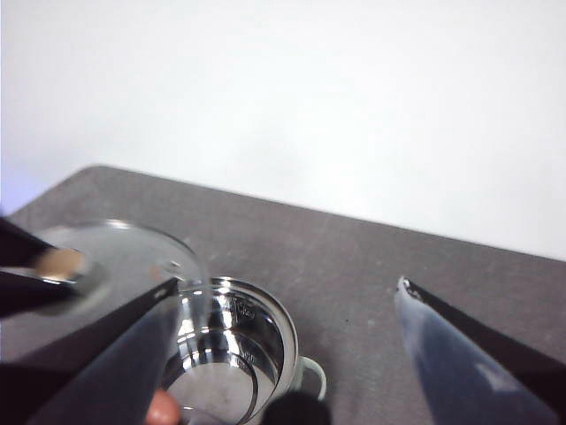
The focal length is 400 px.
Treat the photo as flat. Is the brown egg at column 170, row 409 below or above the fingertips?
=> In the photo, the brown egg at column 170, row 409 is below the fingertips.
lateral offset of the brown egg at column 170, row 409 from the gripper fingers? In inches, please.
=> From here, 5.7 in to the left.
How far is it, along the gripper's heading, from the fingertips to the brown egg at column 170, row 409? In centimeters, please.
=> 25.1 cm.
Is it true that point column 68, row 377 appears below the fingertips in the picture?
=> Yes.
